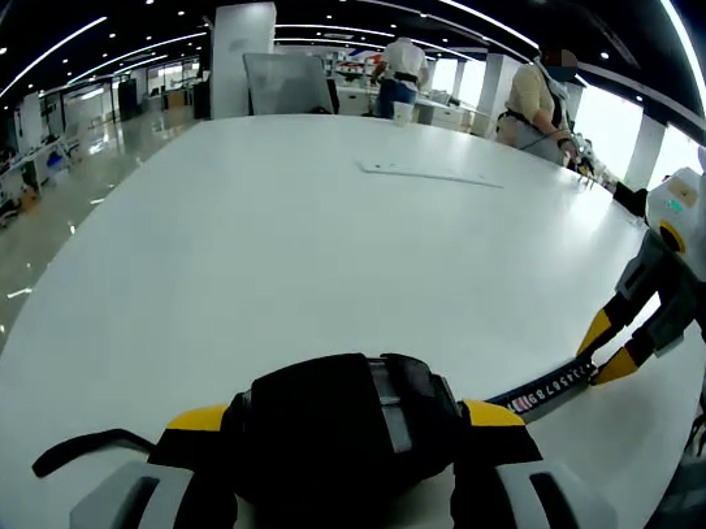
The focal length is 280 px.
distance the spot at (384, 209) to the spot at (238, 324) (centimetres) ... 23.1
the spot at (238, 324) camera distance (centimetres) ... 18.2
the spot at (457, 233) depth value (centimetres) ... 32.3
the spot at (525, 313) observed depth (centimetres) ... 22.5
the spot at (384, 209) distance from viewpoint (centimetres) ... 34.3
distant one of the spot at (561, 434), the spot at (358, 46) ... spot at (358, 46)
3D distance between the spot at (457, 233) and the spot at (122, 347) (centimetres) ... 36.3
